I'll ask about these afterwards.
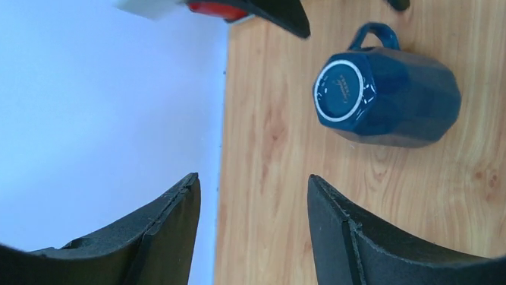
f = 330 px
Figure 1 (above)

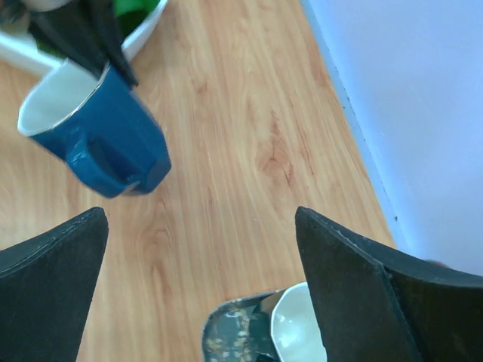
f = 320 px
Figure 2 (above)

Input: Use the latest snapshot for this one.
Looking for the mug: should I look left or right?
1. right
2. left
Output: 2
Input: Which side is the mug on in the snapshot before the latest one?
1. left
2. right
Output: 2
